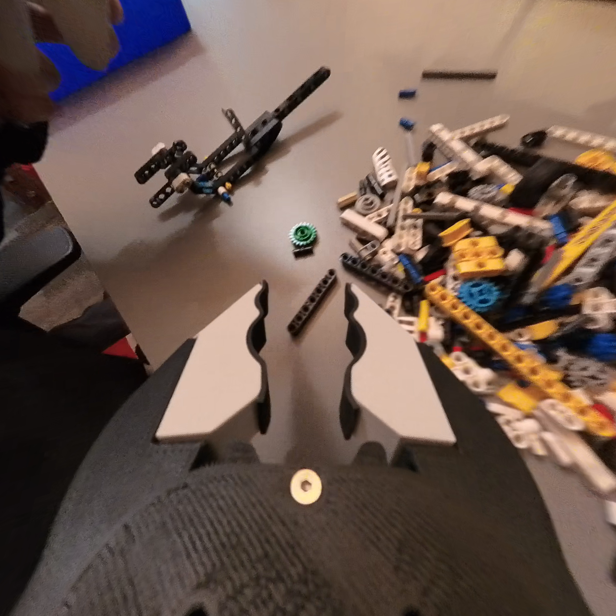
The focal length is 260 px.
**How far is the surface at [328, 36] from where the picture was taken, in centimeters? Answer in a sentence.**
In this image, the depth of the surface at [328, 36] is roughly 30.9 centimeters.

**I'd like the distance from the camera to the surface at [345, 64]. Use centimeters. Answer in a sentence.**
The surface at [345, 64] appears at a camera distance of 28.2 centimeters.

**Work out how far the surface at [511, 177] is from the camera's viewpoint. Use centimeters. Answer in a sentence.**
The distance between the lens and the surface at [511, 177] is 18.4 centimeters.

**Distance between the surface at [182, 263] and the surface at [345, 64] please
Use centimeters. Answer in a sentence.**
The actual distance between the surface at [182, 263] and the surface at [345, 64] is close to 27.8 centimeters.

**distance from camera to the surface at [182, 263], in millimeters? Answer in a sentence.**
The surface at [182, 263] appears at a camera distance of 224 millimeters.

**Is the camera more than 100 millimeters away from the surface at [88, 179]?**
Yep.

